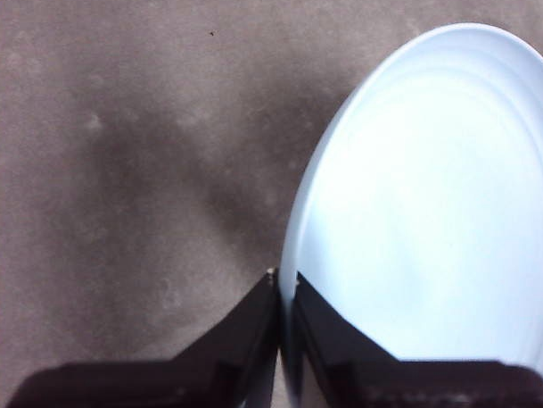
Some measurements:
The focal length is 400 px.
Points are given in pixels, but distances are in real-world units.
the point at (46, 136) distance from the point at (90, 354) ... 17.0 cm
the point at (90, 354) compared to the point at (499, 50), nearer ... the point at (499, 50)
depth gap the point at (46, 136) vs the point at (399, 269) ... 14.3 cm
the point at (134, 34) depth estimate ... 36.4 cm
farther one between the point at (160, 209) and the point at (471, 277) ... the point at (160, 209)
